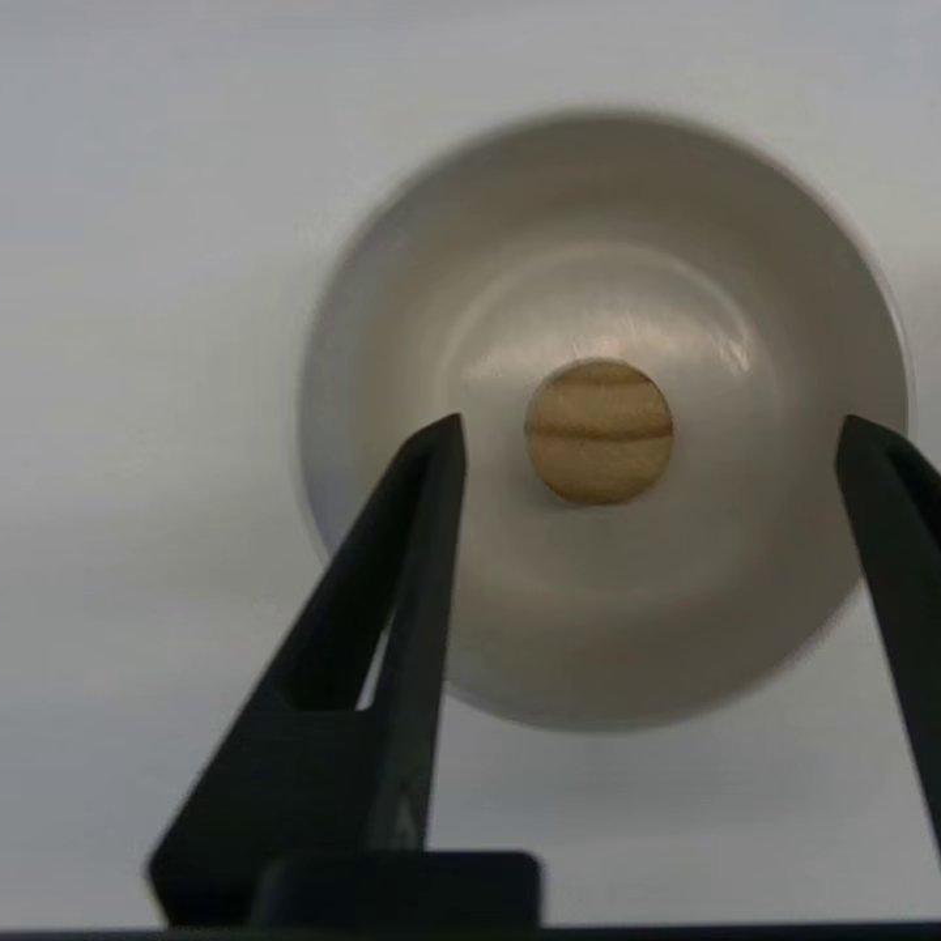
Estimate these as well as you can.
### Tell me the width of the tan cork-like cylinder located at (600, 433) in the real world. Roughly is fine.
4 cm

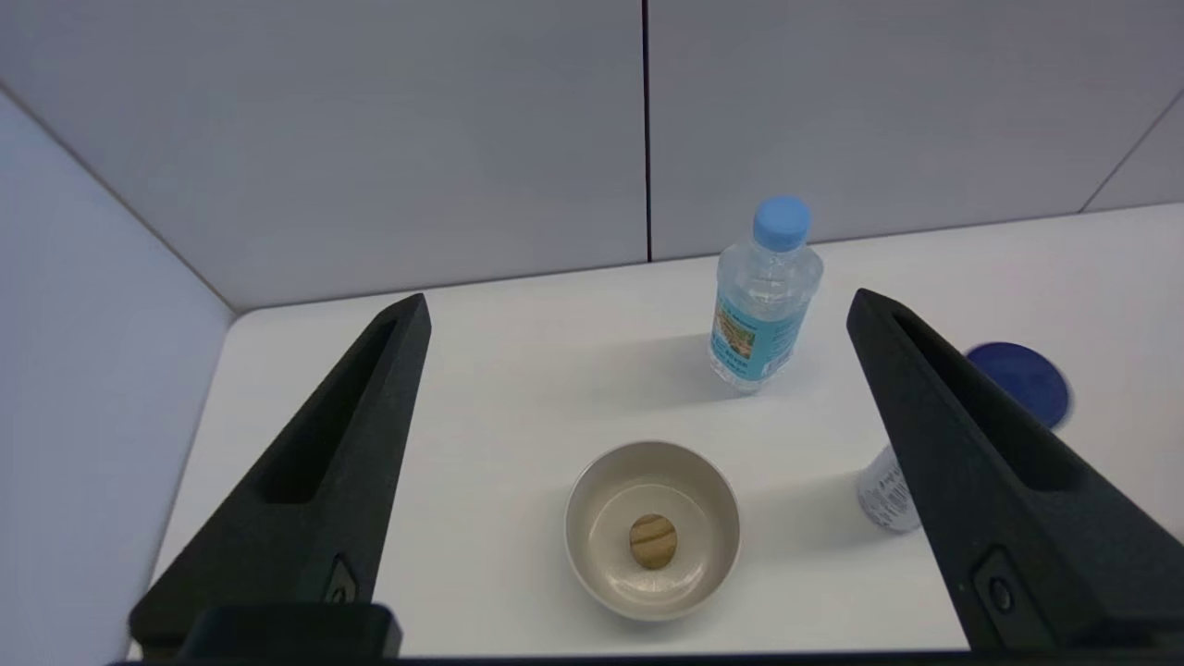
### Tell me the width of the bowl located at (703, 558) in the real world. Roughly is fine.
12 cm

